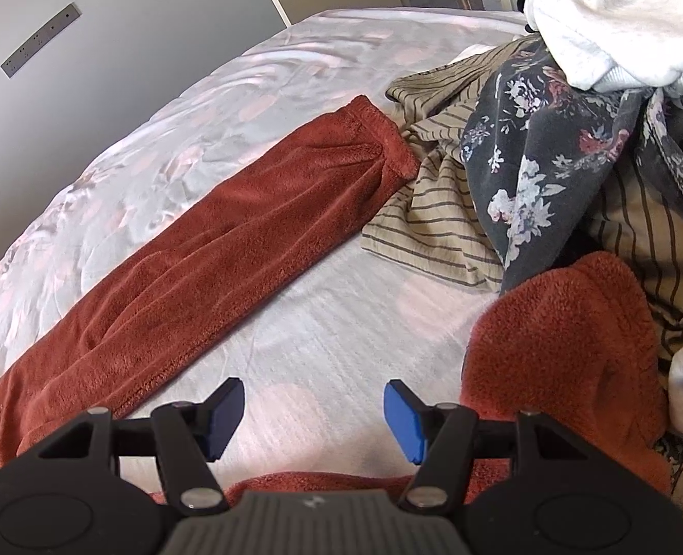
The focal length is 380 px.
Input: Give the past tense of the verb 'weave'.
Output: Wove
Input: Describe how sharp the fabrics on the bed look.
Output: The fabrics look fairly sharp, with their patterns and textures clearly visible.
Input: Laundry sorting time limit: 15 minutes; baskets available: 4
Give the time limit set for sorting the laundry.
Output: 15 minutes
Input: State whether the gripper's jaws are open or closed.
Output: The gripper's jaws are open.
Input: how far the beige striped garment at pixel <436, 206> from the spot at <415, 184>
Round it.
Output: 4 cm
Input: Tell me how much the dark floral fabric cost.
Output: I can't tell its price from the photo.
